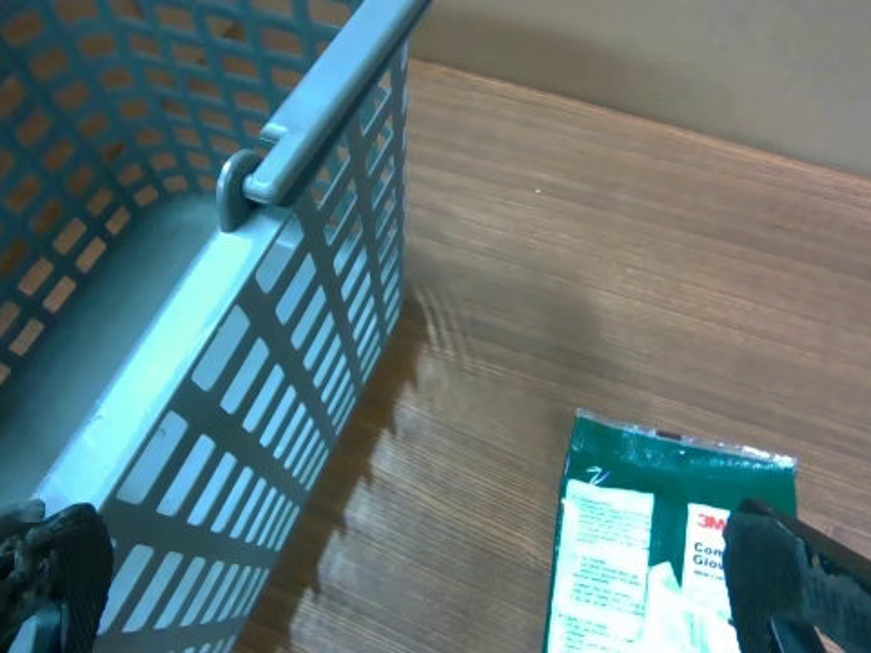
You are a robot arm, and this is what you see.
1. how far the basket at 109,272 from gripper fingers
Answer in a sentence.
The fingertips are 43.2 centimeters from the basket at 109,272.
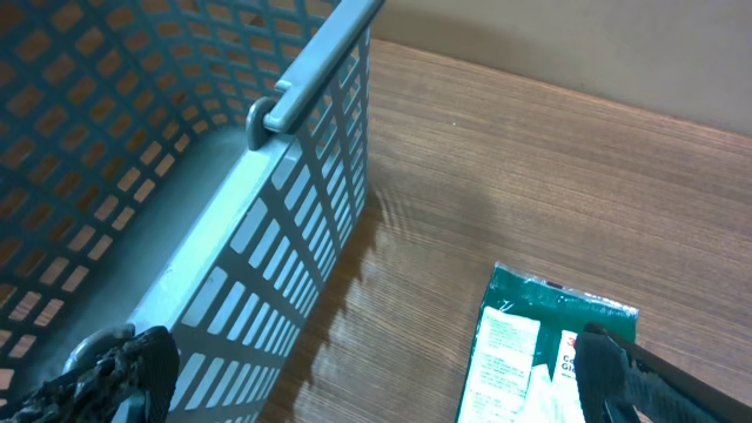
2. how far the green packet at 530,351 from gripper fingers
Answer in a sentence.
The fingertips are 29.8 centimeters from the green packet at 530,351.
